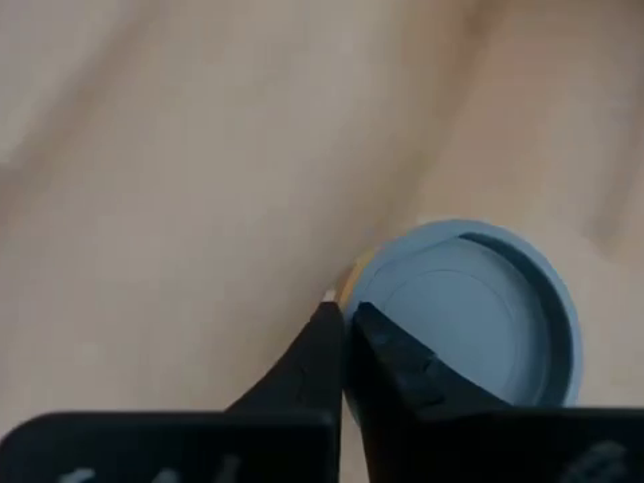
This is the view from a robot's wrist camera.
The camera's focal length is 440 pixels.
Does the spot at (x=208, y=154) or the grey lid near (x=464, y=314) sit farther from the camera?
The spot at (x=208, y=154).
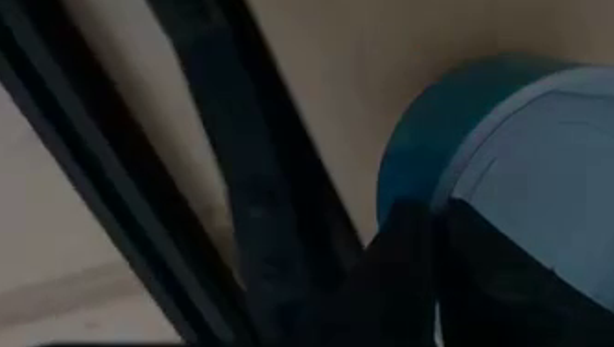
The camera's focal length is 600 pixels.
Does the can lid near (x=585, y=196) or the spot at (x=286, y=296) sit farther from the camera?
The spot at (x=286, y=296).
